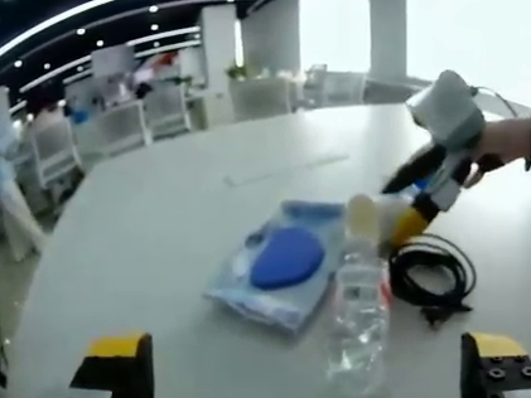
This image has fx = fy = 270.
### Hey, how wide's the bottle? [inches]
1.8 inches.

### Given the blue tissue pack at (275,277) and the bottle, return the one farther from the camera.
The blue tissue pack.

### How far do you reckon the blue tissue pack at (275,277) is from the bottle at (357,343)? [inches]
5.1 inches.

